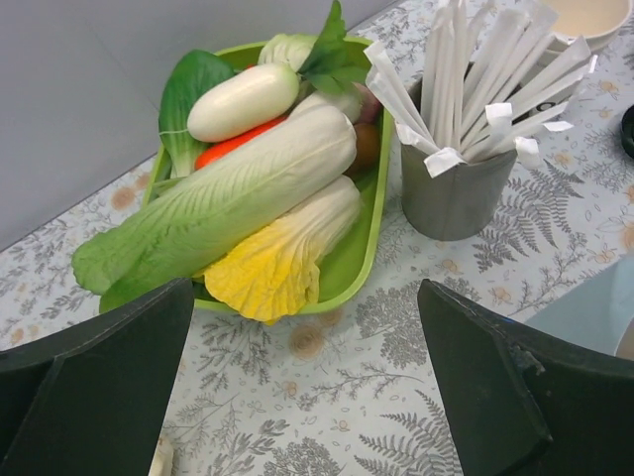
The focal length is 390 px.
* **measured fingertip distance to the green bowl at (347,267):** 0.30 m
